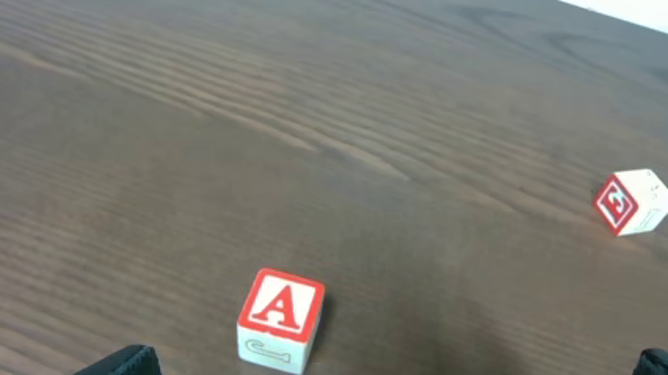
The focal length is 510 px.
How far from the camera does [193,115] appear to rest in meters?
0.340

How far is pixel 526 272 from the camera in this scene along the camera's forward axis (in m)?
0.280

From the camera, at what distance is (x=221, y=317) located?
24.4 centimetres

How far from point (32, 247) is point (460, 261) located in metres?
0.217

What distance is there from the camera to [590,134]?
0.377 metres

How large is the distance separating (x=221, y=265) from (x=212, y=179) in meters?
0.061

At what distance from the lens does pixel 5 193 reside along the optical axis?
28.2 centimetres

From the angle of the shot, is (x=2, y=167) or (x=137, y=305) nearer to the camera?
(x=137, y=305)

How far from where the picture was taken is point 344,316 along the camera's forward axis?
25.1 centimetres

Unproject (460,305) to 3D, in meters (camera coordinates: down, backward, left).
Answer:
(0.062, -0.261, -0.067)

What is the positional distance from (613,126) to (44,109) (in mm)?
404

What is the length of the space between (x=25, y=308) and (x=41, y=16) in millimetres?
247

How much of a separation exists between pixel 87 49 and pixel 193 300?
0.221m

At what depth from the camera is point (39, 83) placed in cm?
34.4

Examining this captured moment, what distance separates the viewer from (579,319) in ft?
0.859

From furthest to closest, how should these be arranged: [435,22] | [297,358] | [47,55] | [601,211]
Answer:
1. [435,22]
2. [47,55]
3. [601,211]
4. [297,358]

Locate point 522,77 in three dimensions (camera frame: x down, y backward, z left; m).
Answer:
(-0.094, -0.419, -0.161)

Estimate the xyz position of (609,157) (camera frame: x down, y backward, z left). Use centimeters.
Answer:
(-2.2, -36.0, -20.6)

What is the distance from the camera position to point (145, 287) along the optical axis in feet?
0.827

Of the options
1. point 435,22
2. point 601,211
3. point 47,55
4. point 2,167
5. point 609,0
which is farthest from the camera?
point 609,0

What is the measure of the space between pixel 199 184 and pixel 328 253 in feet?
0.280

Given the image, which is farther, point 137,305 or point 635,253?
point 635,253

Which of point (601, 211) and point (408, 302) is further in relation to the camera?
point (601, 211)
